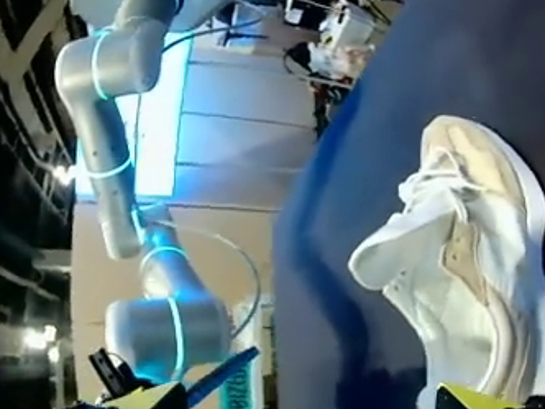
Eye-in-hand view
From the lens, the point at (x=302, y=18) is about two hundred forty-nine centimetres away.
In the comparison between the point at (x=224, y=36) and the point at (x=209, y=273), the closer to the camera is the point at (x=209, y=273).
Comparing the point at (x=378, y=242) and the point at (x=173, y=92), the more distant object is the point at (x=173, y=92).
The depth of the point at (x=348, y=183) is sixty-four centimetres.
The depth of the shoe at (x=480, y=268) is twenty centimetres.
